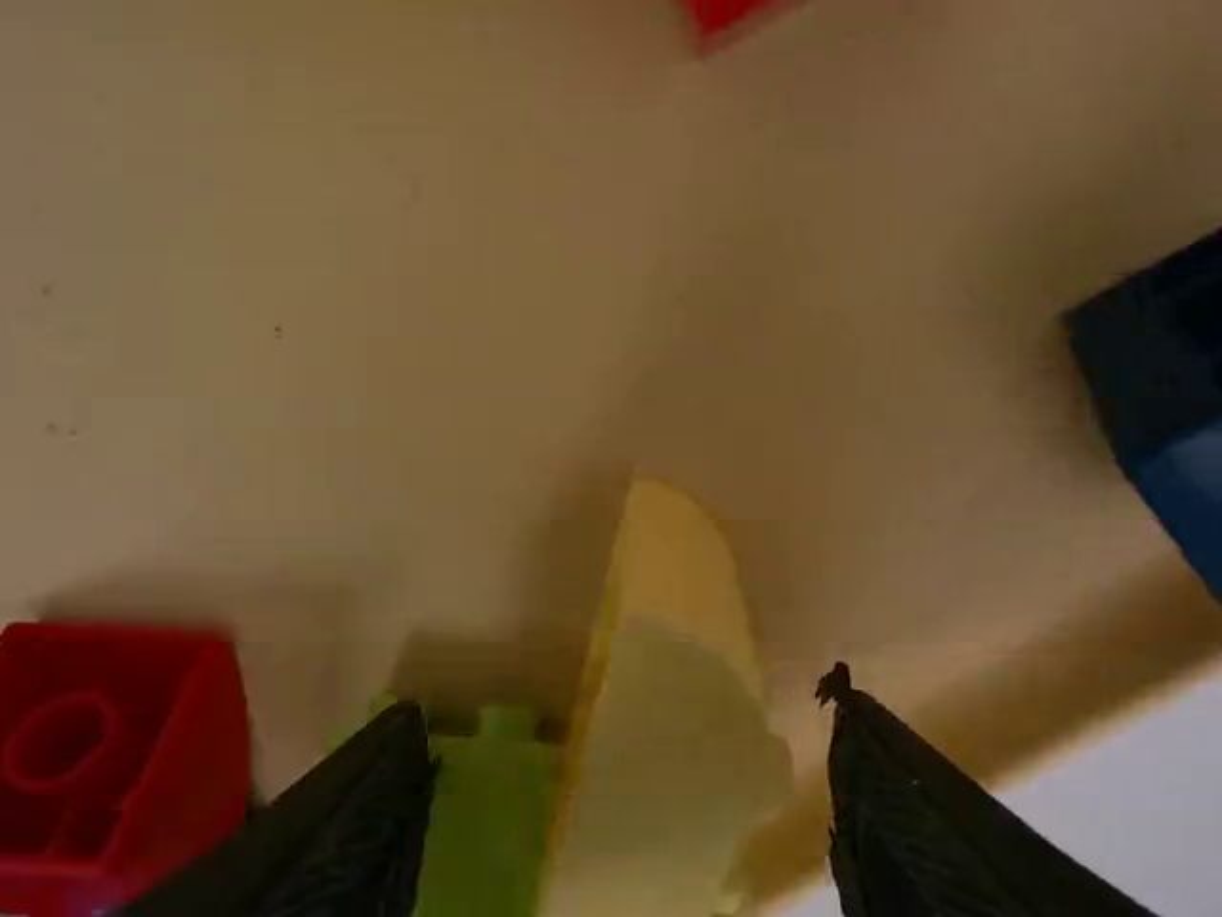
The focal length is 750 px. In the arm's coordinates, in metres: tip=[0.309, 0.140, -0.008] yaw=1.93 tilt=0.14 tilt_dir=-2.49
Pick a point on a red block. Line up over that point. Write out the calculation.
Red block: pixel (125, 755)
Where the gripper would land: (631, 736)
Error right in the picture: about -0.068 m
Error up in the picture: about -0.004 m
Picture right, in the arm's axes = (cos(yaw), sin(yaw)) = (cos(1.93), sin(1.93)) = (-0.352, 0.936)
Picture up, in the arm's axes = (-sin(yaw), cos(yaw)) = (-0.936, -0.352)
Move = error right * picture right + error up * picture up = -0.068 * (-0.352, 0.936) + (-0.004) * (-0.936, -0.352) = (0.028, -0.062) m
Goal = tip + move = (0.309, 0.140) + (0.028, -0.062) = (0.337, 0.078) m
Distance to move = sqrt(0.028^2 + (-0.062)^2) = 0.068 m
Lined up before the move (within 0.02 m)? 0.068 >= 0.02, so no
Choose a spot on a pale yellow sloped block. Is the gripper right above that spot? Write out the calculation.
Pale yellow sloped block: pixel (669, 765)
Where the gripper would land: (631, 736)
Error right in the picture: about 0.004 m
Error up in the picture: about 0.009 m, after correcting for the viewing angle (in raw pixels, the point is below the landing spot)
Picture right, in the arm's axes = (cos(yaw), sin(yaw)) = (cos(1.93), sin(1.93)) = (-0.352, 0.936)
Picture up, in the arm's axes = (-sin(yaw), cos(yaw)) = (-0.936, -0.352)
Move = error right * picture right + error up * picture up = 0.004 * (-0.352, 0.936) + 0.009 * (-0.936, -0.352) = (-0.010, 0.001) m
Goal = tip + move = (0.309, 0.140) + (-0.010, 0.001) = (0.299, 0.141) m
Distance to move = sqrt((-0.010)^2 + 0.001^2) = 0.010 m
Lined up (within 0.02 m)? 0.010 < 0.02, so yes
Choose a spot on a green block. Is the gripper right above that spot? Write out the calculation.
Green block: pixel (478, 822)
Where the gripper would land: (631, 736)
Error right in the picture: about -0.020 m
Error up in the picture: about -0.015 m
Picture right, in the arm's axes = (cos(yaw), sin(yaw)) = (cos(1.93), sin(1.93)) = (-0.352, 0.936)
Picture up, in the arm's axes = (-sin(yaw), cos(yaw)) = (-0.936, -0.352)
Move = error right * picture right + error up * picture up = -0.020 * (-0.352, 0.936) + (-0.015) * (-0.936, -0.352) = (0.021, -0.013) m
Goal = tip + move = (0.309, 0.140) + (0.021, -0.013) = (0.330, 0.127) m
Distance to move = sqrt(0.021^2 + (-0.013)^2) = 0.025 m
Lined up (within 0.02 m)? 0.025 >= 0.02, so no
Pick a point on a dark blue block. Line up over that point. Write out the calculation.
Dark blue block: pixel (1165, 383)
Where the gripper would land: (631, 736)
Error right in the picture: about 0.051 m
Error up in the picture: about 0.047 m
Picture right, in the arm's axes = (cos(yaw), sin(yaw)) = (cos(1.93), sin(1.93)) = (-0.352, 0.936)
Picture up, in the arm's axes = (-sin(yaw), cos(yaw)) = (-0.936, -0.352)
Move = error right * picture right + error up * picture up = 0.051 * (-0.352, 0.936) + 0.047 * (-0.936, -0.352) = (-0.062, 0.031) m
Goal = tip + move = (0.309, 0.140) + (-0.062, 0.031) = (0.247, 0.171) m
Distance to move = sqrt((-0.062)^2 + 0.031^2) = 0.069 m
Lined up before the move (within 0.02 m)? 0.069 >= 0.02, so no
